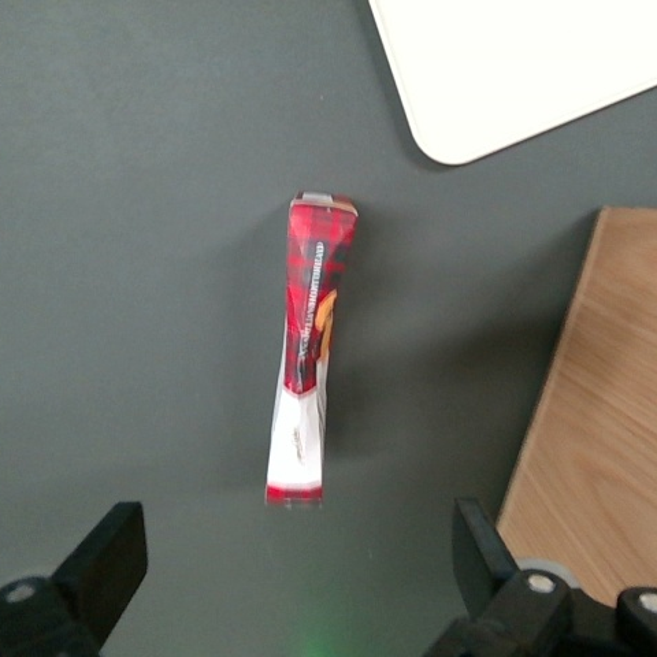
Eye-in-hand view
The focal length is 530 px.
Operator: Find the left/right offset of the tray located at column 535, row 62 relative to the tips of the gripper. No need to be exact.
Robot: Right 0.16 m
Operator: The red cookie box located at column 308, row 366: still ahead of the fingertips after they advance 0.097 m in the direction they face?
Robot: Yes
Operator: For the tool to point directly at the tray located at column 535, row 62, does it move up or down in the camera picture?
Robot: Up
